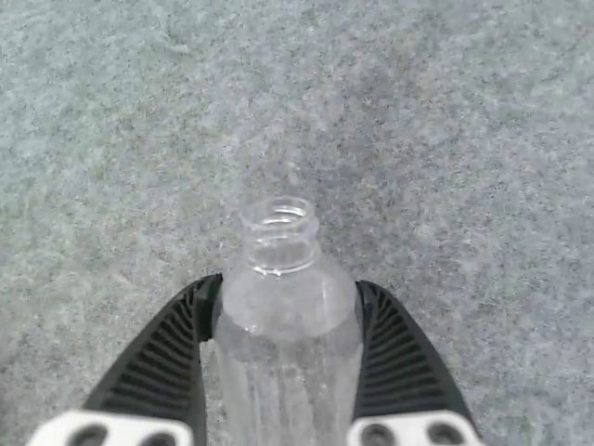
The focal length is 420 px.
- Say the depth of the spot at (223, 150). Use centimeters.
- 22.4 cm
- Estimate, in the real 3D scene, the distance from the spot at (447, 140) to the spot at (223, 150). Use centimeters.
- 11.6 cm
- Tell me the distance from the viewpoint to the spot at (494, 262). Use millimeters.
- 191 mm
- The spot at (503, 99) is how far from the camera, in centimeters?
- 21.1 cm
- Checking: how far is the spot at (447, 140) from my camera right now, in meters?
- 0.209 m
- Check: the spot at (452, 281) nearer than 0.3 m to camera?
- Yes
